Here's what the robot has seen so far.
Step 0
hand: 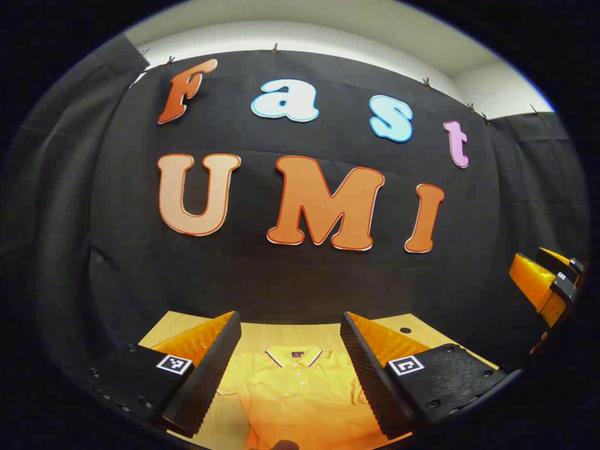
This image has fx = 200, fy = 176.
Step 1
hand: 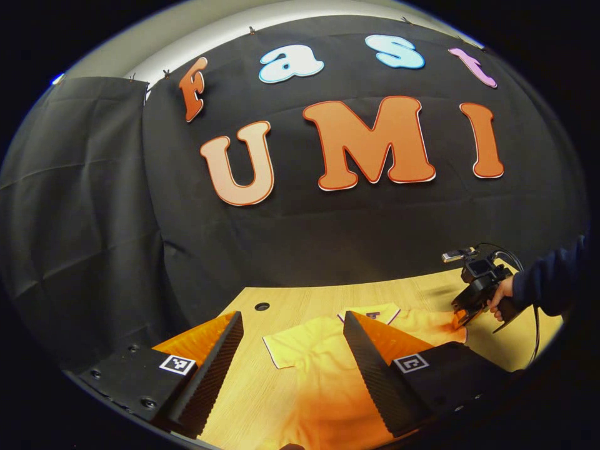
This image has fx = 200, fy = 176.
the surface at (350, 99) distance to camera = 0.487 m
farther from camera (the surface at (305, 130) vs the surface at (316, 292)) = the surface at (316, 292)
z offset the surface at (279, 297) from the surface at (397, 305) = 0.179 m
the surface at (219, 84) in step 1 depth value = 0.578 m
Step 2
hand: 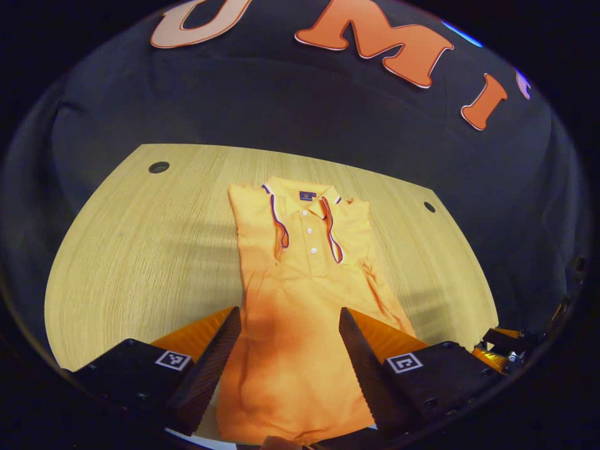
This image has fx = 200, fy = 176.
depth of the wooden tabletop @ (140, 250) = 0.252 m
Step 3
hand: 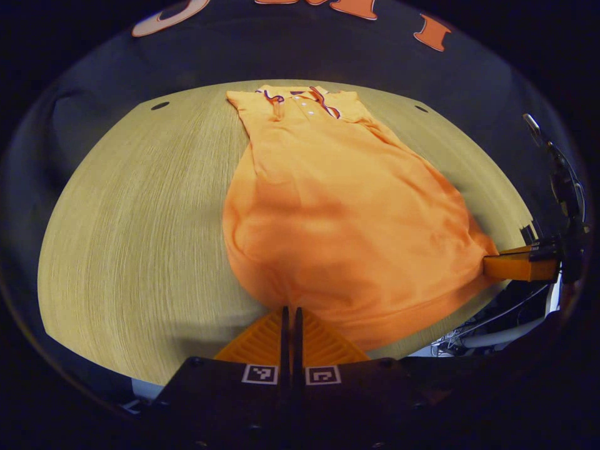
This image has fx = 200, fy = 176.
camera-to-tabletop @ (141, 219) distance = 0.171 m
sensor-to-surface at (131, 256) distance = 0.147 m
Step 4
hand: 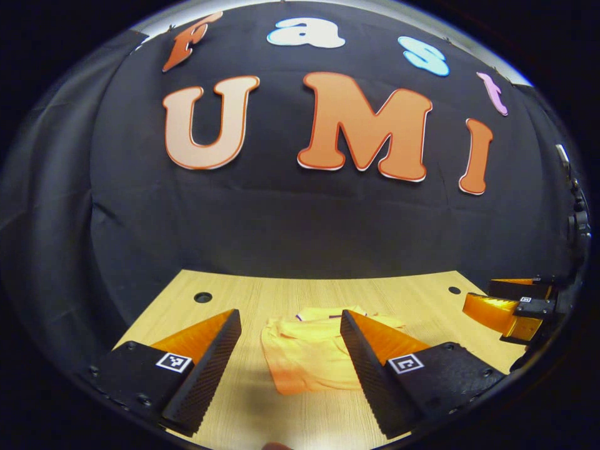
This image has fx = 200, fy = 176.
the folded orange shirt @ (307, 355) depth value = 0.328 m
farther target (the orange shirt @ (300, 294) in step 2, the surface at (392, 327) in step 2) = the orange shirt @ (300, 294) in step 2
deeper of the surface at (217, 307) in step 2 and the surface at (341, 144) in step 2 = the surface at (341, 144) in step 2
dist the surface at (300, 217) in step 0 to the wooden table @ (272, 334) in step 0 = 0.493 m
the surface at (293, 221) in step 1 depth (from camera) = 0.688 m
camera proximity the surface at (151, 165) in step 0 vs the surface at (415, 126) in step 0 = the surface at (151, 165) in step 0
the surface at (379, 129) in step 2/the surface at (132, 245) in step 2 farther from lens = the surface at (379, 129) in step 2
